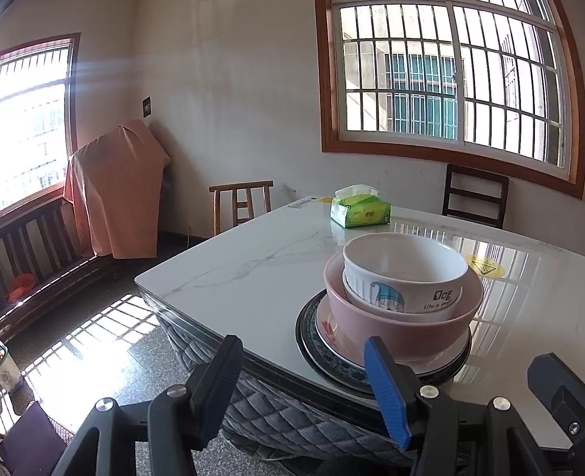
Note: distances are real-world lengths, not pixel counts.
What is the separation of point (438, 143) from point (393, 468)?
1395 mm

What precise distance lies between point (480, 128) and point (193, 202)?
2.166m

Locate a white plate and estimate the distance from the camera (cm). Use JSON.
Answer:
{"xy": [328, 329], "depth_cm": 25.7}

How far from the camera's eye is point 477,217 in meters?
1.055

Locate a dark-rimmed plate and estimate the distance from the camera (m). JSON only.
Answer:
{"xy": [309, 342], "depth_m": 0.244}

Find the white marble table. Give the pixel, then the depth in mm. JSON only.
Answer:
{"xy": [243, 282], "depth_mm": 414}

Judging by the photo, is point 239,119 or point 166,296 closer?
point 166,296

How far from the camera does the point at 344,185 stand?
142.9 centimetres

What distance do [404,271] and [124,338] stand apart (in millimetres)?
1566

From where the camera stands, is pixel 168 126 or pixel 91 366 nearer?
pixel 91 366

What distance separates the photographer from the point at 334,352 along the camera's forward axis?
0.690 feet

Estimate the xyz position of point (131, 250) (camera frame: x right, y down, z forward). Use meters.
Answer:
(-1.307, 0.061, 1.832)

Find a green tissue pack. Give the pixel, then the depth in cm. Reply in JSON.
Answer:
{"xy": [359, 211], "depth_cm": 60.9}

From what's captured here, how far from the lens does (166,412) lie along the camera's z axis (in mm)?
57

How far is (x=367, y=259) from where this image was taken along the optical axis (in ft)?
0.743

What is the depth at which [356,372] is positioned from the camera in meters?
0.194

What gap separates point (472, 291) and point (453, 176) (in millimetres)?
1167

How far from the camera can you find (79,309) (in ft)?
4.794

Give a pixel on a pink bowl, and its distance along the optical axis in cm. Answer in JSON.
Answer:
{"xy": [400, 332], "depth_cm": 15.6}

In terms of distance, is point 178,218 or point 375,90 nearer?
point 375,90

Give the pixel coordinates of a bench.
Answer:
(31,248)

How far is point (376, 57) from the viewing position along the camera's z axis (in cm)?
124.6

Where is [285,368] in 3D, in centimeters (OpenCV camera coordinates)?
(-0.8, 13.4, 24.6)
